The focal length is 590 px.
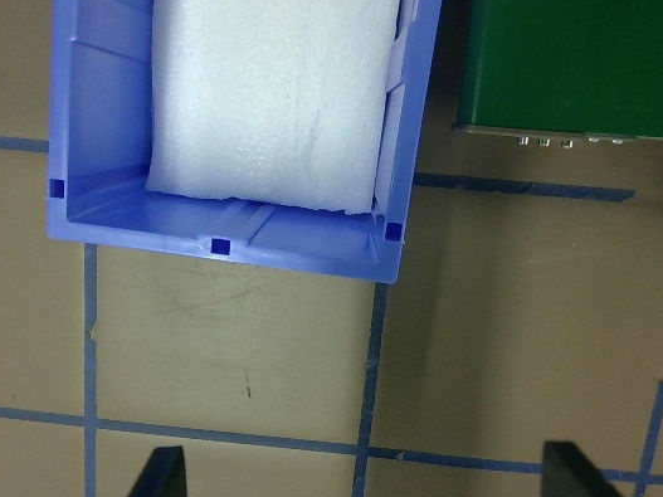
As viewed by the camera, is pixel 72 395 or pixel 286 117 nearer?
pixel 286 117

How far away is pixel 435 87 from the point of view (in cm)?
44.6

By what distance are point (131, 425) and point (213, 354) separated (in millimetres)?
106

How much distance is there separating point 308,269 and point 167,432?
0.281 m

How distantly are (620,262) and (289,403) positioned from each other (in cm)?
29.9

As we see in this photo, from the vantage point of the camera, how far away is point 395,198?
33.0cm

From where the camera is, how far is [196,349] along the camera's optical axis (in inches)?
20.00

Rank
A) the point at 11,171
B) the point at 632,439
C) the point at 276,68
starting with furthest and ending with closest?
the point at 632,439
the point at 11,171
the point at 276,68

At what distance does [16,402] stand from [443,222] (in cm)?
41.2

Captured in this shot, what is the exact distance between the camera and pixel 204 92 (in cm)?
42.5

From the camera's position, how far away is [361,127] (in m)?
0.426

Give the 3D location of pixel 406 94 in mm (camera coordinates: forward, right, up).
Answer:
(318, 41, 83)

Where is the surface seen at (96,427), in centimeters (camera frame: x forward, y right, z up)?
(53.1, -21.4, -16.3)

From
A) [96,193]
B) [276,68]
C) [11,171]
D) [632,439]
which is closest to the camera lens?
[96,193]

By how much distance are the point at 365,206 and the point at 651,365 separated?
0.281m

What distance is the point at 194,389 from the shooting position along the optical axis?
518mm

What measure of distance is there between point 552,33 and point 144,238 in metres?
0.280

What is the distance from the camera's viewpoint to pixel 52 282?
1.634 feet

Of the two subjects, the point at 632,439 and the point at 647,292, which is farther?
the point at 632,439

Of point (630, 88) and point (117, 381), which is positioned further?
point (117, 381)

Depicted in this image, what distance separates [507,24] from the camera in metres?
0.369

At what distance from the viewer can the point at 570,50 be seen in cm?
37.1

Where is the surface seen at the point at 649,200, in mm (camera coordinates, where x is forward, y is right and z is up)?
(462, 248, 37)
